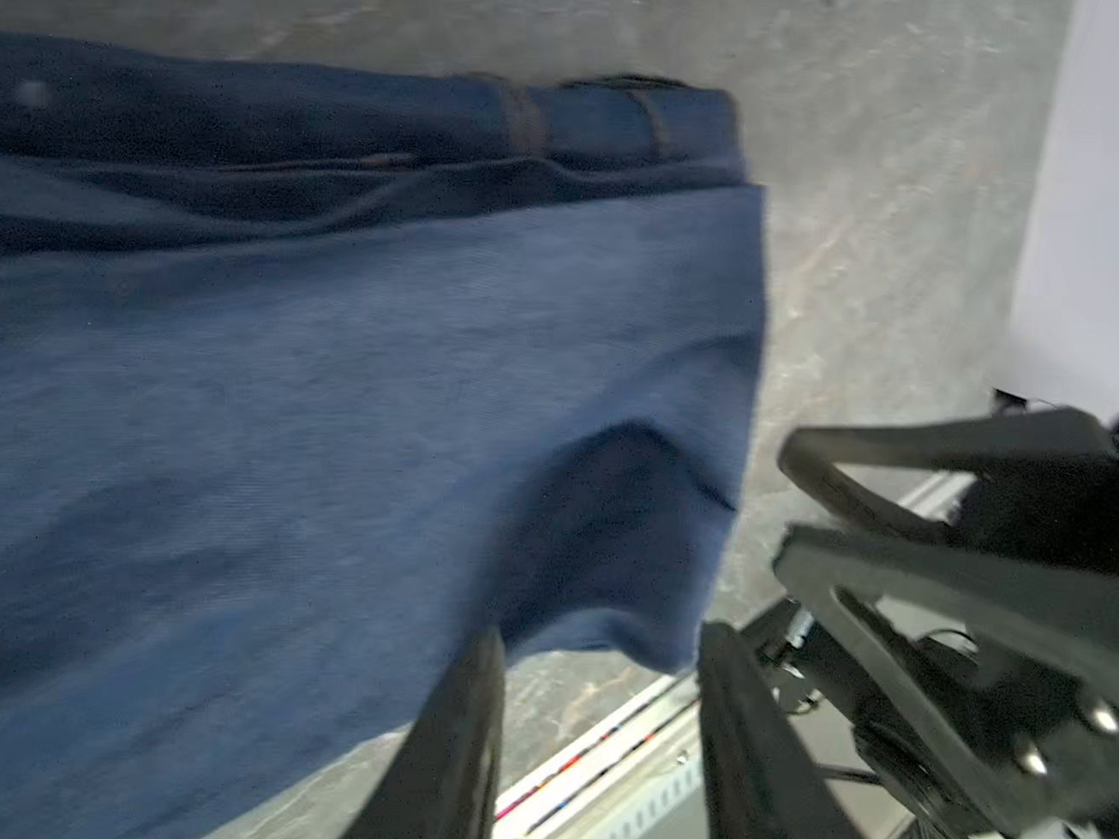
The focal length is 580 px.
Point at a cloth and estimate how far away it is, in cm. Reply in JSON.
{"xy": [264, 373], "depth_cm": 14.6}
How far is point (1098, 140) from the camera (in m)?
0.443
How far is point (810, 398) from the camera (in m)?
0.376
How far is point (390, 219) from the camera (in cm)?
16.5
